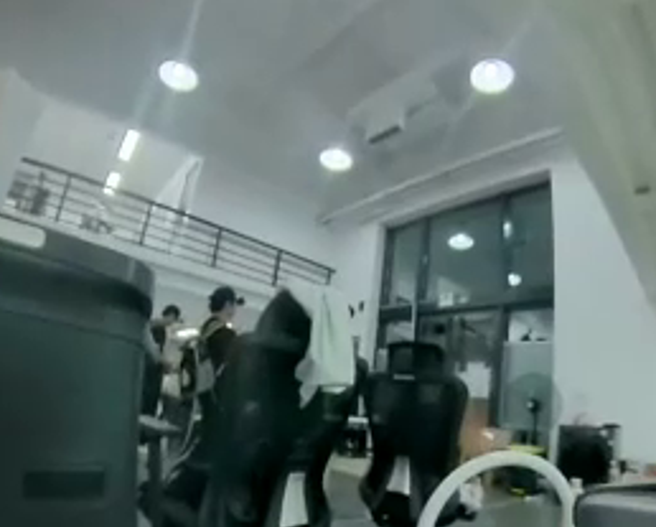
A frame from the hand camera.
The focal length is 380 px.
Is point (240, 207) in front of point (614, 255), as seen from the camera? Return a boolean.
False
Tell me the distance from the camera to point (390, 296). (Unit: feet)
24.0 ft.
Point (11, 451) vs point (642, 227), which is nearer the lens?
Point (11, 451).
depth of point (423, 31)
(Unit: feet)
14.3 ft.
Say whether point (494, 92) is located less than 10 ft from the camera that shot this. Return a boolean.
False
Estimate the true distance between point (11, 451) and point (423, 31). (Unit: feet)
17.1 ft.
